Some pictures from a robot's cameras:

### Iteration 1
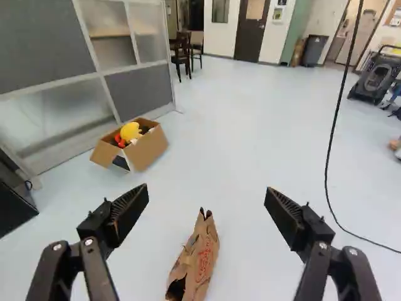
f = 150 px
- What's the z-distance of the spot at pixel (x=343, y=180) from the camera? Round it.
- I'd estimate 1.3 metres.
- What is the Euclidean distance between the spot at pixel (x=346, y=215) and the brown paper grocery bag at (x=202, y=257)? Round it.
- That's roughly 1.1 metres.
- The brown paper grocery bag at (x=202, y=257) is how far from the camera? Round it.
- Roughly 0.7 metres.

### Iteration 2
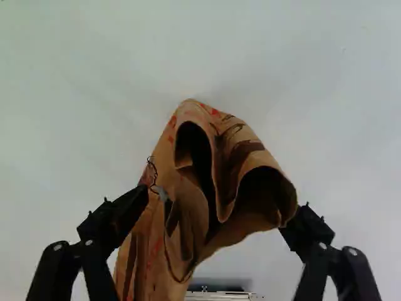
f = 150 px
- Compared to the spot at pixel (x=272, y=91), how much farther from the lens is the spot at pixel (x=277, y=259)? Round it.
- About 0.2 metres.
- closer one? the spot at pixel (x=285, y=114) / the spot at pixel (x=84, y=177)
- It looks like the spot at pixel (x=285, y=114) is nearer.
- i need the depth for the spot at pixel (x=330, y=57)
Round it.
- Looks like 0.3 metres.
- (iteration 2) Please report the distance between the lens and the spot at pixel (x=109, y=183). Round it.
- The camera is 0.5 metres from the spot at pixel (x=109, y=183).
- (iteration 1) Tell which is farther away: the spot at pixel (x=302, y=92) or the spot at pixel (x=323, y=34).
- the spot at pixel (x=323, y=34)
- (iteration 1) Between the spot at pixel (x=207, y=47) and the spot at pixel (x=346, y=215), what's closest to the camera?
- Going with the spot at pixel (x=346, y=215).
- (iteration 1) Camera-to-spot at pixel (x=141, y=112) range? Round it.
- 2.0 metres from the camera.
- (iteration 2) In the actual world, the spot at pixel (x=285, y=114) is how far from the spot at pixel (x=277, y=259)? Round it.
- 0.5 metres
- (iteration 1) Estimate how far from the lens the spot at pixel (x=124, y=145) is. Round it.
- Estimated at 1.2 metres.
